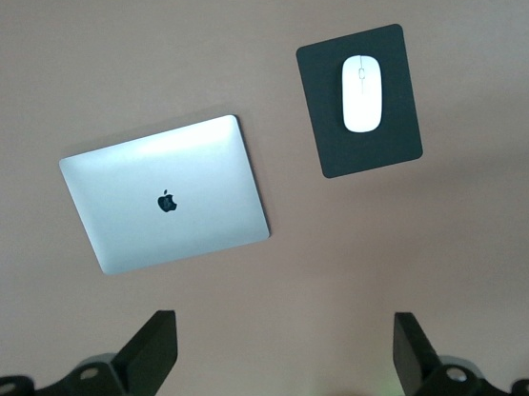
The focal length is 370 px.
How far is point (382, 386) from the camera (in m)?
0.694
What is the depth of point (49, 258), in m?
0.643
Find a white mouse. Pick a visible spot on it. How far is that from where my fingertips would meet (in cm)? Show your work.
Where the fingertips would meet: at (284, 331), depth ≈ 16.4 cm
White mouse: at (360, 77), depth ≈ 54.2 cm
Ahead = object depth - fingertip depth = 54.2 - 16.4 = 37.8 cm
Right of the fingertips ≈ 8.8 cm
Down from the fingertips ≈ -23.0 cm
Total distance = √(ahead² + right² + down²) = √(37.8² + 8.8² + (-23.0)²) = 45.1 cm
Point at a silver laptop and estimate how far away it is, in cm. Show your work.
Position in the image: (168, 196)
Opposite edges: (82, 220), (251, 176)
Span in the image = √((251 - 82)² + (220 - 176)²) = 175 px
Real span ≈ 30.2 cm
Depth = focal length · real span / span in the image = 370 · 30.2 / 175 = 63.9 cm
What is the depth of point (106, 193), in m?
0.610
